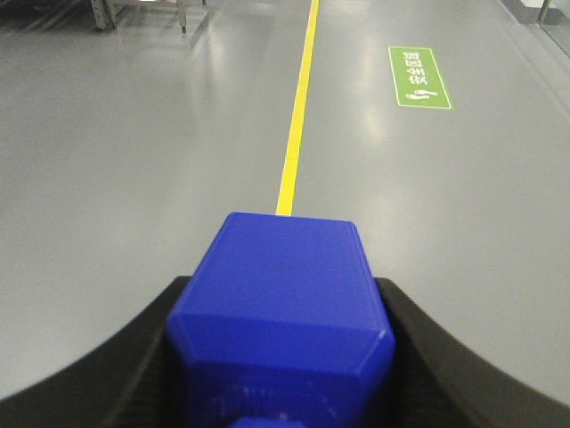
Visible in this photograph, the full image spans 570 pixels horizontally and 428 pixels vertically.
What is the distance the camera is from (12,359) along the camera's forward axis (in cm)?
113.2

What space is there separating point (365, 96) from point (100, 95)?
1.337m

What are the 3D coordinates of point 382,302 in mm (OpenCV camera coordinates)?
(23, 24, 103)

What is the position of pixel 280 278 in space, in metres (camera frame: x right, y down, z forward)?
(-0.001, 0.019, 0.107)

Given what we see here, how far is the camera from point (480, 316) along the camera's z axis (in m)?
1.281

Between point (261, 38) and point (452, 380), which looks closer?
point (452, 380)

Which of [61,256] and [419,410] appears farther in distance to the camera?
[61,256]

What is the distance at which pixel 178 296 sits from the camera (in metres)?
0.103

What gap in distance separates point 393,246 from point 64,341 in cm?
101.7

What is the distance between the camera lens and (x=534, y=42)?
9.596 feet

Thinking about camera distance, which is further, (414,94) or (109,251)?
(414,94)

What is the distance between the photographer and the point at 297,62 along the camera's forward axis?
8.447ft

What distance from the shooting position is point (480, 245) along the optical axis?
149.7 centimetres

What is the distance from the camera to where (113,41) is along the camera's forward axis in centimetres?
274.6

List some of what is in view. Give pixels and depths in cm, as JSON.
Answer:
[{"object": "bright-blue plastic block", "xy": [280, 293], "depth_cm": 10.0}]

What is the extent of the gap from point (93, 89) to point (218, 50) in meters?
0.790

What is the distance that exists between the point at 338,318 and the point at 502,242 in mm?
1599

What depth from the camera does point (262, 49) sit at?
2708 mm
